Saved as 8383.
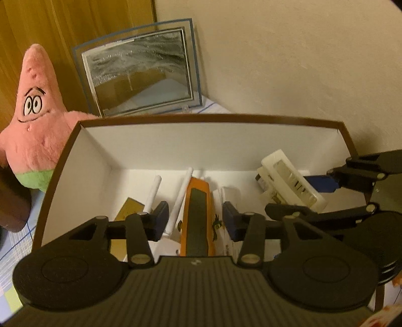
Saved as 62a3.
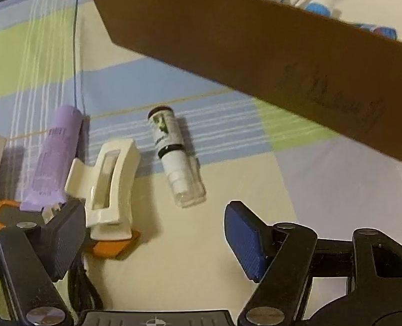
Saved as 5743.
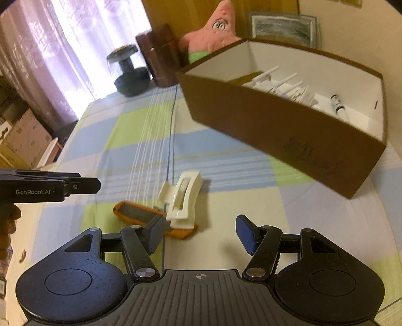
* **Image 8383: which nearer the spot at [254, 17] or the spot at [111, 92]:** the spot at [254, 17]
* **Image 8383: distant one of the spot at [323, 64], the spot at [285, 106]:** the spot at [285, 106]
